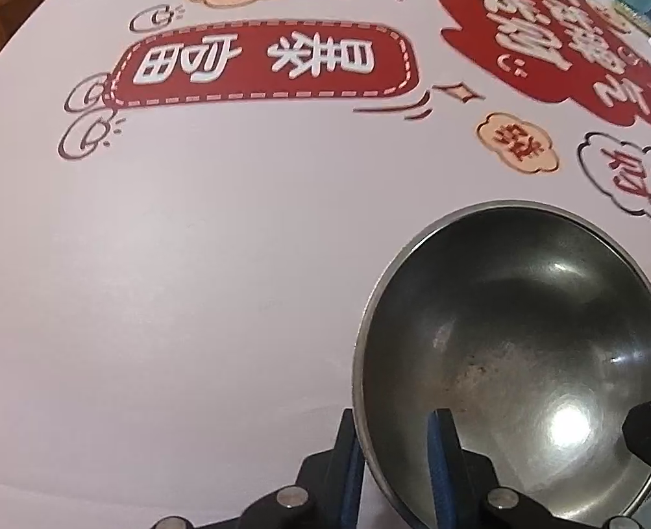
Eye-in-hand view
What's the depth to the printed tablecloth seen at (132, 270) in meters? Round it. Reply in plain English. 0.17 m, roughly.
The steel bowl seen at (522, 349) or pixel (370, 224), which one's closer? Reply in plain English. The steel bowl seen at (522, 349), it seems.
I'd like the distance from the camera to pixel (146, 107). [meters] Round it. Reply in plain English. 0.22 m or so.
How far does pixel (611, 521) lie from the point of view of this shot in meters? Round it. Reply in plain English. 0.05 m or so.
